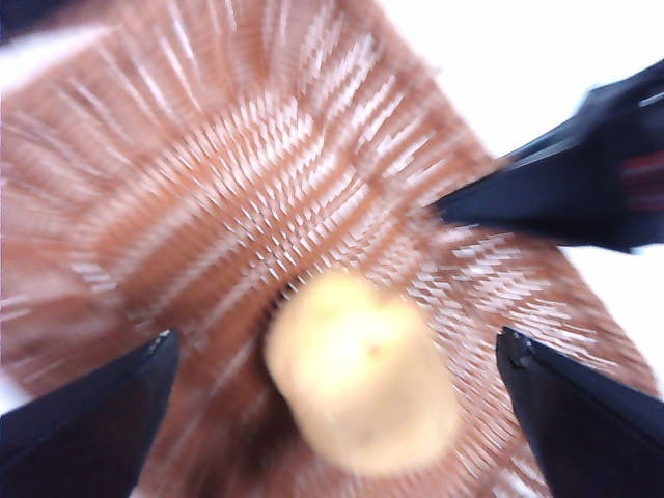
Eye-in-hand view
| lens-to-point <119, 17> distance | 17.9 centimetres |
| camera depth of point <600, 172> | 16.1 centimetres |
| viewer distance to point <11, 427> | 6.5 centimetres |
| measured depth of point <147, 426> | 8.9 centimetres |
